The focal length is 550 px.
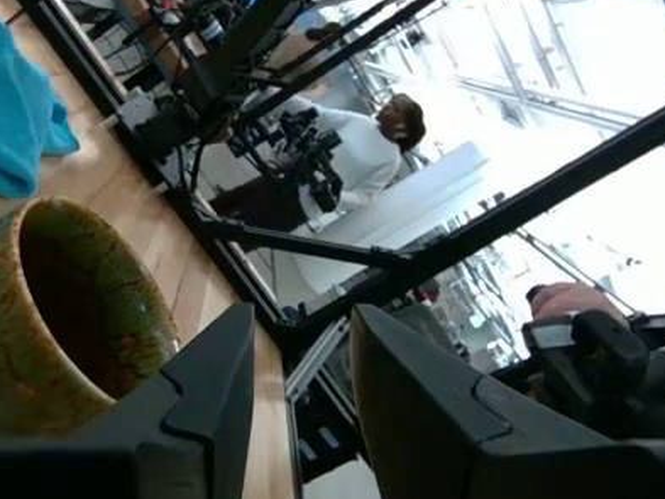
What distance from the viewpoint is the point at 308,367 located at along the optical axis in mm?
817

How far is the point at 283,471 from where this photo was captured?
1.998ft

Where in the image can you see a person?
[368, 137]

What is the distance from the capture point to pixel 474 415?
0.067 meters

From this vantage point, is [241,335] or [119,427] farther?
[241,335]

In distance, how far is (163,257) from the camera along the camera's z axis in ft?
2.054

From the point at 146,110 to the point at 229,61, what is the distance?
14.9 centimetres

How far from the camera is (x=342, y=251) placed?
84.7 centimetres

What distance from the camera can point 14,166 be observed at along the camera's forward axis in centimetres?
37.8

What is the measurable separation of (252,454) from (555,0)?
15.262 ft

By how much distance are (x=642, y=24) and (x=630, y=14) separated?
0.108m

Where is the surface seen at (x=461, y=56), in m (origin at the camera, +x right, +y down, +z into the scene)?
(1.181, -1.807, 5.270)

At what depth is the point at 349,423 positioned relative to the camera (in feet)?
3.027

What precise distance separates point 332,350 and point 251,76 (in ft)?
1.405

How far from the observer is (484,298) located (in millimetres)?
5180

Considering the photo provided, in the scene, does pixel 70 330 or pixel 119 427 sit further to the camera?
pixel 70 330

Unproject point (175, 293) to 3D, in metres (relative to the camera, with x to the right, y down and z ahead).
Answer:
(-0.177, 0.050, 0.600)
